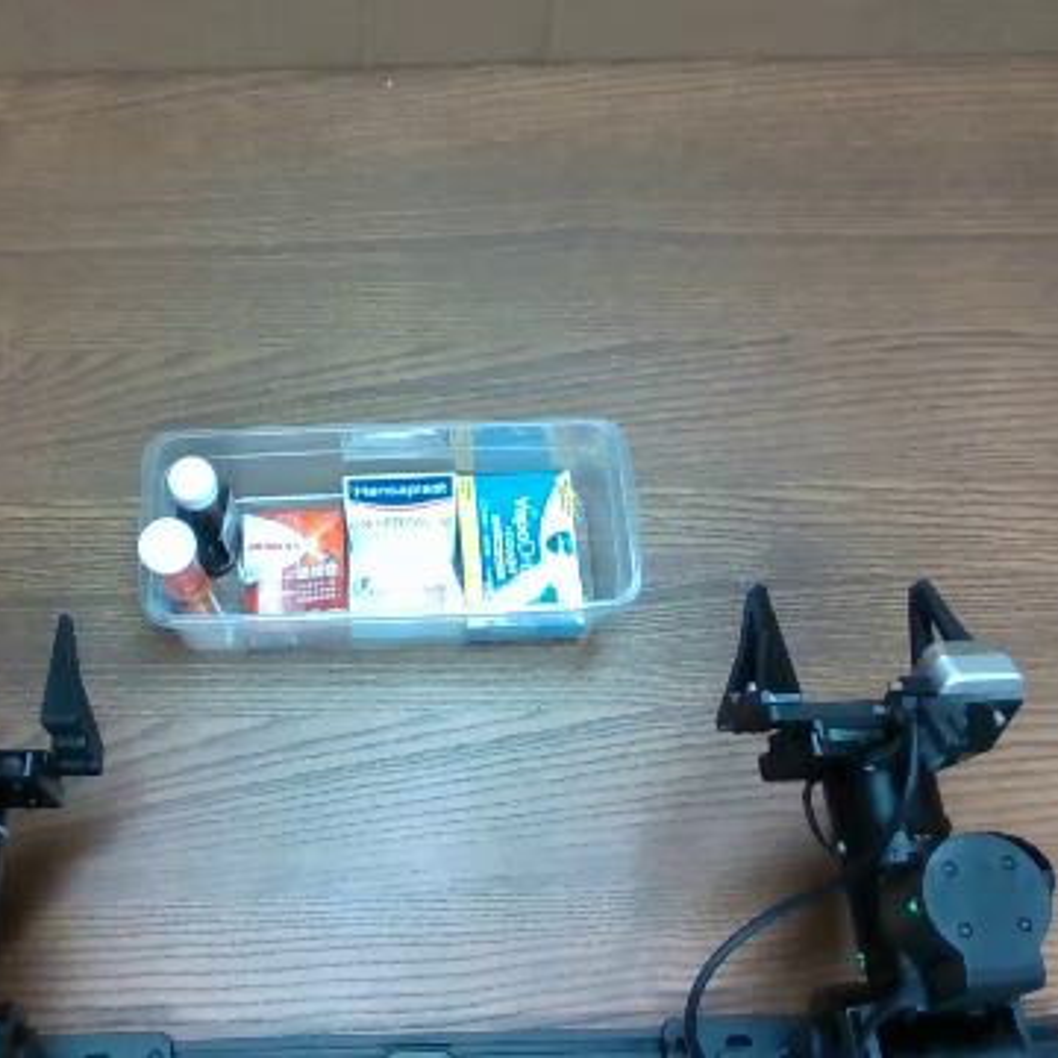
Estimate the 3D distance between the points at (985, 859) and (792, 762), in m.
0.117
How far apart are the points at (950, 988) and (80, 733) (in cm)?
43.5
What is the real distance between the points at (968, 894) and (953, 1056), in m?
0.098
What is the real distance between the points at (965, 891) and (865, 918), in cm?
8.8
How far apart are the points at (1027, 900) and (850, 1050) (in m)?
0.121
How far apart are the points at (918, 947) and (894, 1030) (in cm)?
5.8
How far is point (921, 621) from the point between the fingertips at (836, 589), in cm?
5.2
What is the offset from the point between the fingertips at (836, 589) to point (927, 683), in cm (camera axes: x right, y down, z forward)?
5.2, 5.3, 0.2
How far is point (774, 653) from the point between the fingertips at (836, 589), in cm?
7.4
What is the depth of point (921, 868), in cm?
60.0
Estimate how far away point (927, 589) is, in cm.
74.6
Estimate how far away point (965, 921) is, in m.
0.585
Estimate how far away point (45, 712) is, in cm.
69.9
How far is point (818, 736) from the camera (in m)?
0.678
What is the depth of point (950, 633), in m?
0.726
